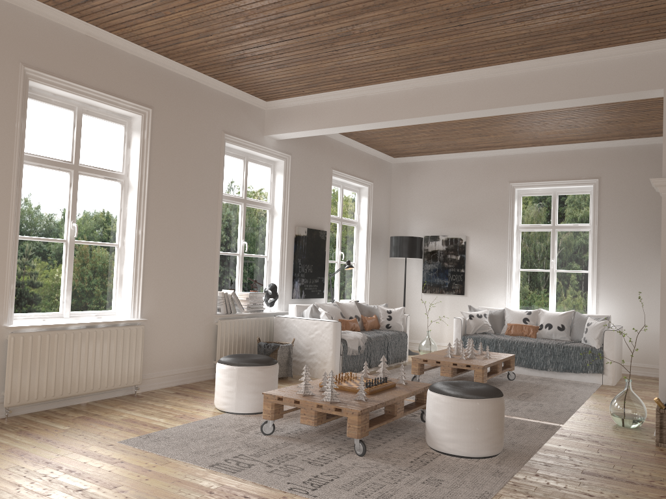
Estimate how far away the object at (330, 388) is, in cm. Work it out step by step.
Edge pixels: (331, 370), (339, 402)
Real size ≈ 21.4 cm
Size in the image = √((339 - 331)² + (402 - 370)²) = 33 px
Focal length ≈ 580 px
Depth = focal length · real size / size in the image = 580 · 21.4 / 33 = 376.1 cm
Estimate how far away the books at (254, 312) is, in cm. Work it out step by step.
Edge pixels: (242, 312), (263, 312)
Real size ≈ 23.6 cm
Size in the image = 263 - 242 = 21 px
Depth = focal length · real size / size in the image = 580 · 23.6 / 21 = 651.8 cm
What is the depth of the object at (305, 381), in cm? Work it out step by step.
Edge pixels: (305, 364), (311, 395)
Real size ≈ 22.1 cm
Size in the image = √((311 - 305)² + (395 - 364)²) = 32 px
Depth = focal length · real size / size in the image = 580 · 22.1 / 32 = 400.6 cm
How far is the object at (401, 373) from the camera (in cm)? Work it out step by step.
Edge pixels: (402, 363), (398, 384)
Real size ≈ 16.7 cm
Size in the image = √((402 - 398)² + (384 - 363)²) = 21 px
Depth = focal length · real size / size in the image = 580 · 16.7 / 21 = 461.2 cm
